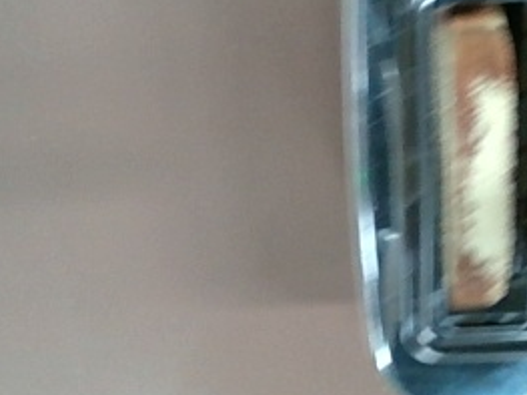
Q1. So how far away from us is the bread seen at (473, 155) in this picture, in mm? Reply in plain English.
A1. The depth of the bread seen at (473, 155) is 251 mm.

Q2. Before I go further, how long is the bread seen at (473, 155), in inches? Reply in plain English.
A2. The true length of the bread seen at (473, 155), not its pixel size, is 4.1 in.

